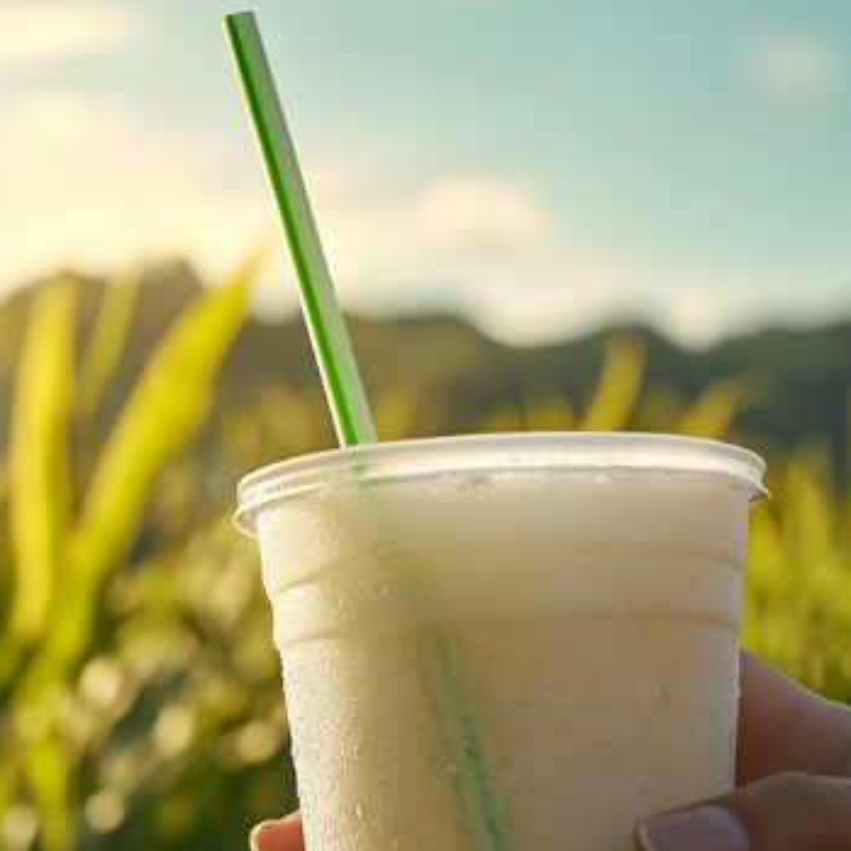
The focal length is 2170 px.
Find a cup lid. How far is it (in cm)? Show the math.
Location: (501, 462)
Opposite edges: (242, 481), (759, 457)
Size in pixels = √((759 − 242)² + (481 − 457)²) = 518 px
Physical size ≈ 8.9 cm
Depth = focal length × physical size / size in pixels = 2170 × 8.9 / 518 = 37.3 cm
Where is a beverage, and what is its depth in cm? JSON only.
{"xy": [569, 757], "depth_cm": 36.6}
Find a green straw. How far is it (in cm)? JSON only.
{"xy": [437, 657], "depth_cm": 36.5}
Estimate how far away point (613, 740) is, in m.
0.369
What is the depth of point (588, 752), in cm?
36.7
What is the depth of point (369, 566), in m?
0.374
